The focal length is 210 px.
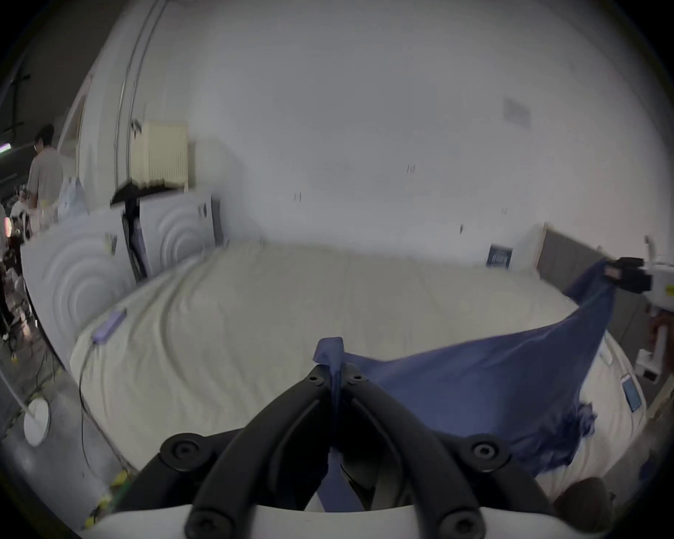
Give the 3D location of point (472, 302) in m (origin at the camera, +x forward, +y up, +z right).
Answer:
(0.639, -0.114, 0.481)

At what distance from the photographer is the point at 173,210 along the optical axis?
901 mm

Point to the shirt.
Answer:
[494,383]

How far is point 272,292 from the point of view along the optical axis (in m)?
0.637

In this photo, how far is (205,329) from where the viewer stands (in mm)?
443

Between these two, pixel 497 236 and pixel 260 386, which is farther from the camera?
pixel 497 236

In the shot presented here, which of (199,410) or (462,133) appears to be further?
(462,133)

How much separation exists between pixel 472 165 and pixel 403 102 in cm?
50.8

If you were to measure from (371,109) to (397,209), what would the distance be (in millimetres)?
584

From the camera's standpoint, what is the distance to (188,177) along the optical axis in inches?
49.98

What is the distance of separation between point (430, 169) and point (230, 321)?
3.772 ft

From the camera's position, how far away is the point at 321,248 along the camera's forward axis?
1088mm

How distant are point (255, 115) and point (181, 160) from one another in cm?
61.4

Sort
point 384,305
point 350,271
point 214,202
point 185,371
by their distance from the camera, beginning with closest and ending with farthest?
1. point 185,371
2. point 384,305
3. point 350,271
4. point 214,202

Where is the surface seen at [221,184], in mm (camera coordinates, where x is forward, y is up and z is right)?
(1252, 602, -811)

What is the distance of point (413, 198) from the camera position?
3.488 feet

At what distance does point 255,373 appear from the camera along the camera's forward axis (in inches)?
14.07

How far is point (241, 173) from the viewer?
119.6 centimetres
